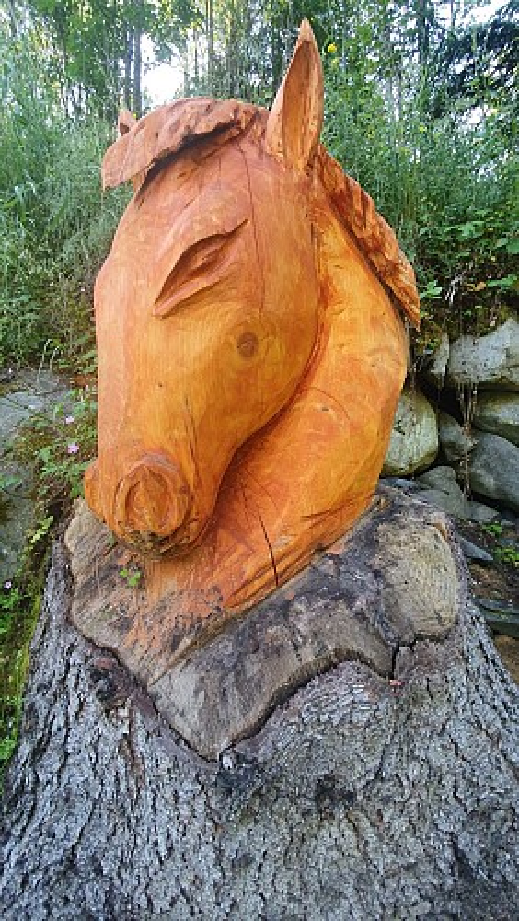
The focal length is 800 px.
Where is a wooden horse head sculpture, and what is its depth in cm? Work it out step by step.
Pixel: (242, 349)
Opposite edges: (219, 619), (302, 28)
Size in the image = √((302 - 219)² + (619 - 28)²) = 597 px
Physical size ≈ 82.0 cm
Distance = focal length × physical size / size in the image = 800 × 82.0 / 597 = 109.9 cm
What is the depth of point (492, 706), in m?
1.19
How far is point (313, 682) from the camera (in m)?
1.01
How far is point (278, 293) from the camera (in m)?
1.08
